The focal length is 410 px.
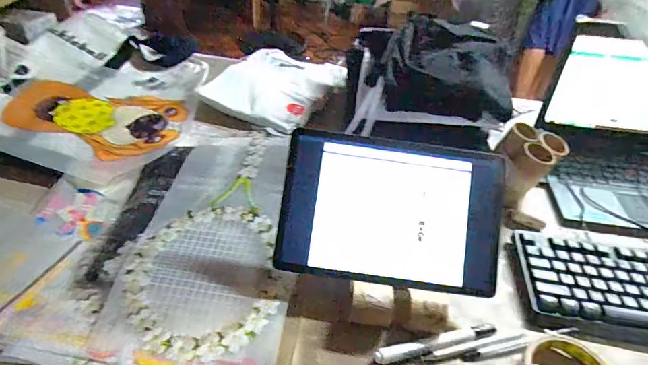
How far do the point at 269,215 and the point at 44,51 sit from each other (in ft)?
1.820

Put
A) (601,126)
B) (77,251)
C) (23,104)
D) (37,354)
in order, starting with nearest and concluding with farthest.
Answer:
(37,354) → (77,251) → (23,104) → (601,126)

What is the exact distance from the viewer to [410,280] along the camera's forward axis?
455 mm

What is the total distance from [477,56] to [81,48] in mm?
739

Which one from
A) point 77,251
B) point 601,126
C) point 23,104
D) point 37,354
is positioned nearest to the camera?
point 37,354

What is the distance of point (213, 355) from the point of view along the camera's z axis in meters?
0.413

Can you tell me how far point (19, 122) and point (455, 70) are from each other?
69.2 centimetres

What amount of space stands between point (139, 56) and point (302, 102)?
14.49 inches

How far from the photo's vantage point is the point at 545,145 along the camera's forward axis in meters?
0.602

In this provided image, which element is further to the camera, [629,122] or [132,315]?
[629,122]

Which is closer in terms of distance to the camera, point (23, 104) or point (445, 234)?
point (445, 234)

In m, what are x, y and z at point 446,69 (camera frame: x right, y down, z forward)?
(0.176, -0.163, 0.589)

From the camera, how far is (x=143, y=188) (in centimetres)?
59.1

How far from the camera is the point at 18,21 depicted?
75.6 cm

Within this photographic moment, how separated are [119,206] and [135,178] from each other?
5.6 centimetres

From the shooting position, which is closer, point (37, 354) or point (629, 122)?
point (37, 354)

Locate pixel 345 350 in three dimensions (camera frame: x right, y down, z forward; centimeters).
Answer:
(2.2, 17.7, 43.1)

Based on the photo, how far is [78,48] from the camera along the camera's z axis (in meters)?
0.807

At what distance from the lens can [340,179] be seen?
0.479 m

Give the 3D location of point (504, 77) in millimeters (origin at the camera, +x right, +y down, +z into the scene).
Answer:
(261, -151, 593)

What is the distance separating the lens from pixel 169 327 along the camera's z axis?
427mm

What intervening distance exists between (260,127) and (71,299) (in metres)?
0.403

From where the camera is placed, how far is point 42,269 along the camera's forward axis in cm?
47.7
